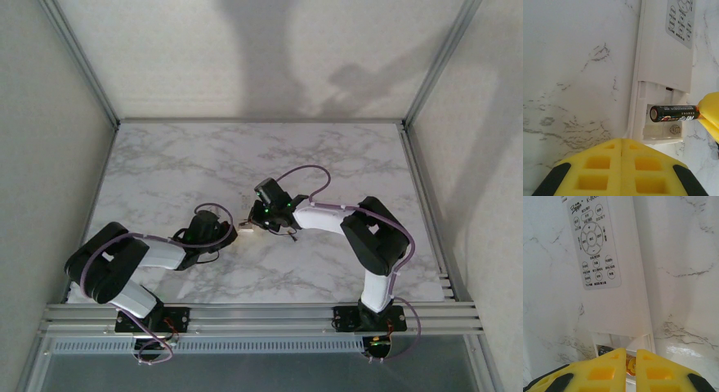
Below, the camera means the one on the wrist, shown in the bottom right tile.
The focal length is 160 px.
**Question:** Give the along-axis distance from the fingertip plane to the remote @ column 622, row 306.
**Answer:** 16 mm

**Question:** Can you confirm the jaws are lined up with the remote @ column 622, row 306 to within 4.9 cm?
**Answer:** yes

